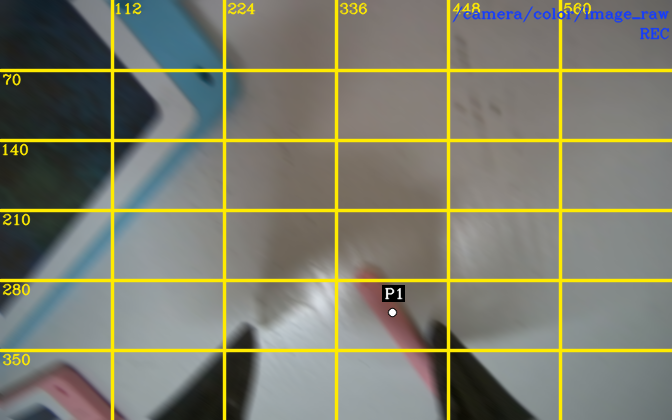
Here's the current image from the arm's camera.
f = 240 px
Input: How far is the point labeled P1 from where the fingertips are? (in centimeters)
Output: 2.4 cm
